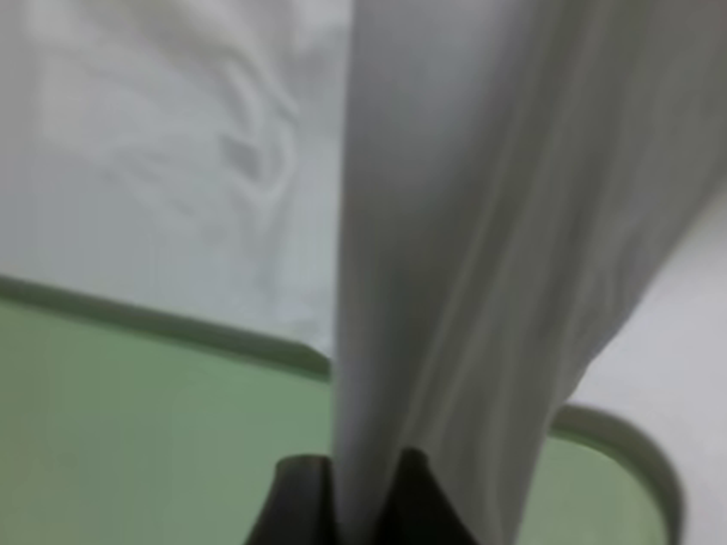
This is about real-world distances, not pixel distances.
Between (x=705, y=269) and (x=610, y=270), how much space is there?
0.028 m

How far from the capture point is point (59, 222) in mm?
448

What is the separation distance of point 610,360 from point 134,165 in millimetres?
200

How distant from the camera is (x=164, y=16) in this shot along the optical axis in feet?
1.286

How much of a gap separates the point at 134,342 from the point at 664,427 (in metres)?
0.219

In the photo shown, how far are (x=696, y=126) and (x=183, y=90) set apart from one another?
18.8cm

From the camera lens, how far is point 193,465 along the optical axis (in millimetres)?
456

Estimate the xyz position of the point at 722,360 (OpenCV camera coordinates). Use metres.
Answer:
(0.114, 0.028, 0.344)

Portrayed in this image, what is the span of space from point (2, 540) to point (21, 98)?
0.235m

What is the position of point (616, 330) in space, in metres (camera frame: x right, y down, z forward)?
(0.083, 0.019, 0.352)

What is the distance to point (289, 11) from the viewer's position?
368 mm

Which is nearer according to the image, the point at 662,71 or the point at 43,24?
the point at 662,71

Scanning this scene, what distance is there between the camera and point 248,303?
41.8cm

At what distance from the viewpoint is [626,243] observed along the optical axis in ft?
1.101

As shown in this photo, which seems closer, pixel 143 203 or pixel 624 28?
pixel 624 28

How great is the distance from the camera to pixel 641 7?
0.308 meters

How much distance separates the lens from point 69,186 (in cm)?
43.9

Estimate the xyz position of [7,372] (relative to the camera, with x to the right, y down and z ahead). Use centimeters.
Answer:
(-16.9, 4.7, 49.0)

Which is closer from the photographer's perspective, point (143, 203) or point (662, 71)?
point (662, 71)

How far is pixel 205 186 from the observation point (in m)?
0.409

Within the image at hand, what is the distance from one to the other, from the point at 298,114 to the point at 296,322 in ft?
0.272
